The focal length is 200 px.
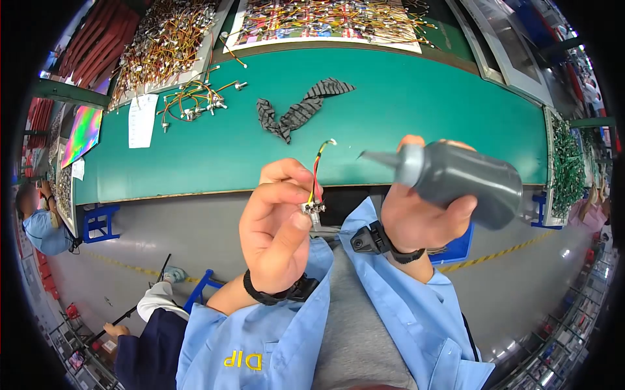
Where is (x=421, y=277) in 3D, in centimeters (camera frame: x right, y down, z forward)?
(17.5, 12.9, 29.7)

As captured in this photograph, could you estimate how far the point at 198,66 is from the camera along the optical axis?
31.4 centimetres

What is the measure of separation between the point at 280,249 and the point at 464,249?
1.086 m

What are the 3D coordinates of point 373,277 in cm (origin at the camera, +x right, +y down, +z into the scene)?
(7.9, 10.9, 27.2)

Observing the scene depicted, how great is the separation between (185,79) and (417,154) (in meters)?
0.487

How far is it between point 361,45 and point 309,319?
501 millimetres

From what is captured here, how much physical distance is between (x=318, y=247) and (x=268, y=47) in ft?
1.427

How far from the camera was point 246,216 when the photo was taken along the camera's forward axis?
0.167 metres

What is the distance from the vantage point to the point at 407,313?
0.218m

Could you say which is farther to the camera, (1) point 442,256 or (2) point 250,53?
(1) point 442,256

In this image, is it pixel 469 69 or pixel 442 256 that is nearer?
pixel 469 69

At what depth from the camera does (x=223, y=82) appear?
0.339 metres

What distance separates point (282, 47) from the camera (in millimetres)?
331

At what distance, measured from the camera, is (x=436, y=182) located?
114mm

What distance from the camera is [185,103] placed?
35.2 centimetres

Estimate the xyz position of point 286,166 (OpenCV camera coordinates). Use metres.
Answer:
(-0.028, -0.030, 0.163)

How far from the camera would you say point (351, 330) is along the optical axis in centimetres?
20.5

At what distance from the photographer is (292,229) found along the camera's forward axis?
15.2 cm

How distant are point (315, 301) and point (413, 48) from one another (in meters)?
0.544

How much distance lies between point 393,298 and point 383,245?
7.9 centimetres
